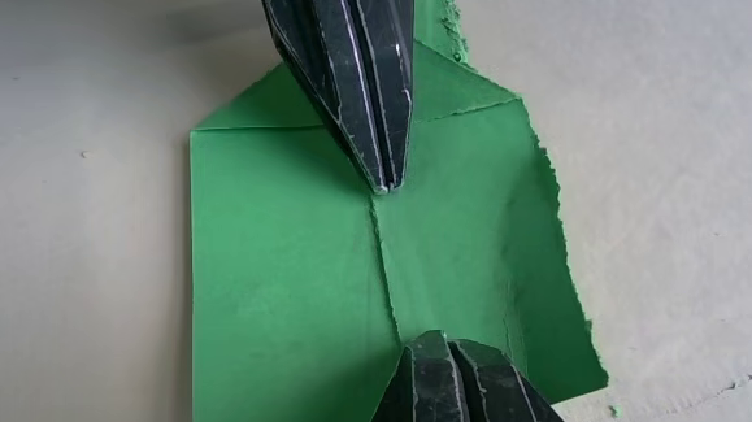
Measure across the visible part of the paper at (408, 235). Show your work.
Actual size ≈ 8.4 cm
Opposite edges: (194, 272), (556, 211)
Apparent size = √((556 - 194)² + (272 - 211)²) = 367 px
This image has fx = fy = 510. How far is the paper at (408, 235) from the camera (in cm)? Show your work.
Distance = focal length · actual size / apparent size = 510 · 8.4 / 367 = 11.7 cm
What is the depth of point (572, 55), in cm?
13.9
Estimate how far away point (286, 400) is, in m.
0.104
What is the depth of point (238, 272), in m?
0.115
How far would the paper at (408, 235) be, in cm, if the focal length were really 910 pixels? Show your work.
Distance = focal length · actual size / apparent size = 910 · 8.4 / 367 = 20.8 cm
